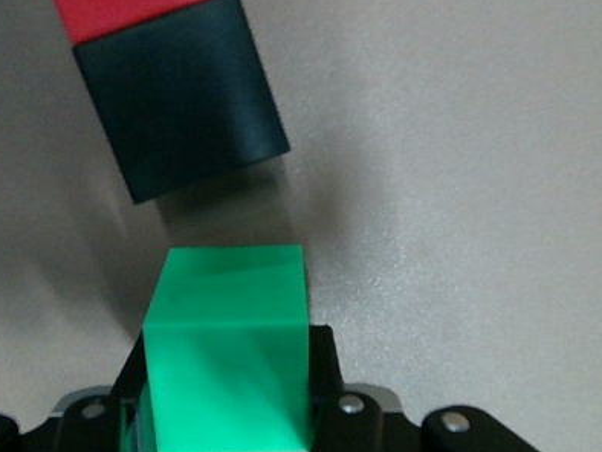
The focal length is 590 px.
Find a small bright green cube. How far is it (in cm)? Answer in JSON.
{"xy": [226, 329], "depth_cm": 12.0}
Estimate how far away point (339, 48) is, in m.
0.156
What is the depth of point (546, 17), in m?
0.159
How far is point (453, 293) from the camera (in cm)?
17.2
